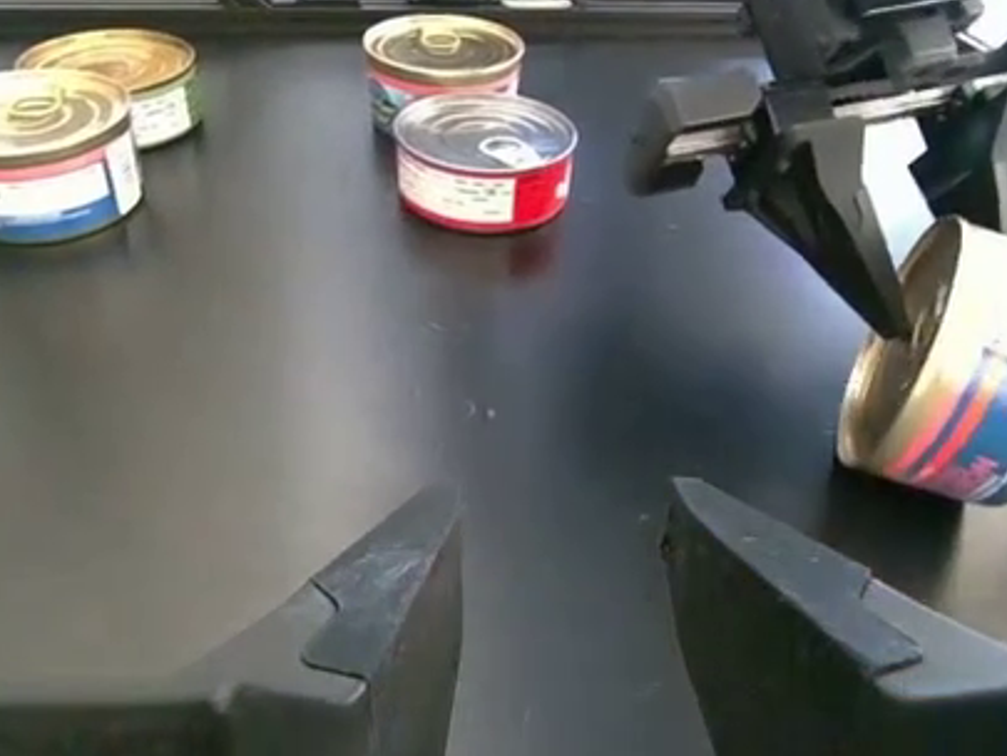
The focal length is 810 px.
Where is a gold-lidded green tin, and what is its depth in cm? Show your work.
Position in the image: (145, 60)
Endpoints: (72, 35), (199, 118)
Size in the image = sqrt((199 - 72)^2 + (118 - 35)^2) = 152 px
Actual size ≈ 8.5 cm
Depth = focal length * actual size / size in the image = 810 * 8.5 / 152 = 45.3 cm
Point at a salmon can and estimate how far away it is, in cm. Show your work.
Position in the image: (481, 145)
Endpoints: (399, 164), (573, 164)
Size in the image = 573 - 399 = 174 px
Actual size ≈ 8.0 cm
Depth = focal length * actual size / size in the image = 810 * 8.0 / 174 = 37.2 cm
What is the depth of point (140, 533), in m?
0.24
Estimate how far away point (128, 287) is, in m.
0.33
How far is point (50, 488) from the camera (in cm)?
24.9
